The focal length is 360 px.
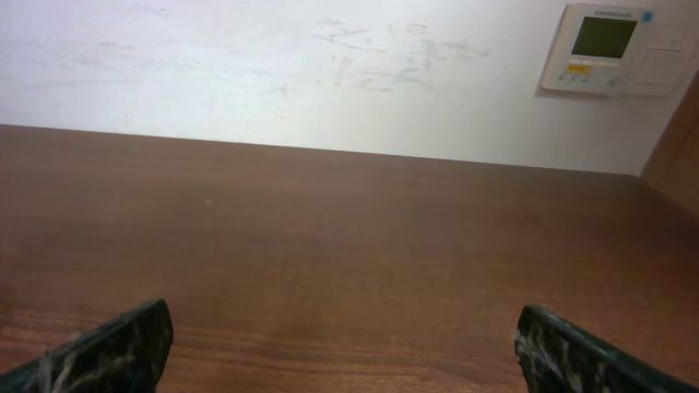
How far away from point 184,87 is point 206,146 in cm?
10.1

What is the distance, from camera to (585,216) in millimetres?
503

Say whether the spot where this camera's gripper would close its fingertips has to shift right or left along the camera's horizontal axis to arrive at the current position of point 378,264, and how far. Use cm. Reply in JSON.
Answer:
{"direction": "right", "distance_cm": 3.4}

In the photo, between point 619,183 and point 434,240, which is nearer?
point 434,240

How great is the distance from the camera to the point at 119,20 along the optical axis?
0.53 m

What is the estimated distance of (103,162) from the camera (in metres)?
0.53

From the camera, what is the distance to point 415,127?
60.9cm

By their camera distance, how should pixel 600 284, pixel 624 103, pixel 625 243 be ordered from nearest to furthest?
pixel 600 284 → pixel 625 243 → pixel 624 103

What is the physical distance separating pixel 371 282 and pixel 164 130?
471 millimetres

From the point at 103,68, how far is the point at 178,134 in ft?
0.48

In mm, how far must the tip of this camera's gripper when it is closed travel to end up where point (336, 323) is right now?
225

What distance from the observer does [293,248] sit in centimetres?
39.1

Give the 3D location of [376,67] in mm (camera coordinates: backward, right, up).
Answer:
(-561, 47, 203)

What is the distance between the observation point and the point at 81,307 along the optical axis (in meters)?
0.30

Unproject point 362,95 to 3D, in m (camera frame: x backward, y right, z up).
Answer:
(-0.583, 0.026, 0.164)

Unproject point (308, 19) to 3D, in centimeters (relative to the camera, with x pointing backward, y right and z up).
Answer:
(-52.8, -5.7, 26.3)

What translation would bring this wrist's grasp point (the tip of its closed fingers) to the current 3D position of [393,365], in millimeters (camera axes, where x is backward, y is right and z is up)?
(-181, 37, -98)

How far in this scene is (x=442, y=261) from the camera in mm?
391

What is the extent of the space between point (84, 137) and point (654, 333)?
0.82 m

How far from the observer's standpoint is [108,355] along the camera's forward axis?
0.07 m

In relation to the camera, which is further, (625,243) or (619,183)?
(619,183)

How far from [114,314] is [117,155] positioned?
0.34 metres

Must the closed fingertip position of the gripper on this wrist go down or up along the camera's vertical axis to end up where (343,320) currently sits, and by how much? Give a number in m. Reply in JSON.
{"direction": "down", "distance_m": 0.075}

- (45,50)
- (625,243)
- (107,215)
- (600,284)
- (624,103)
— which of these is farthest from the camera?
(624,103)

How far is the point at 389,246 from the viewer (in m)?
0.41

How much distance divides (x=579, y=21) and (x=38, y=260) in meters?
0.74

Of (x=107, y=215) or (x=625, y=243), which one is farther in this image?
(x=625, y=243)
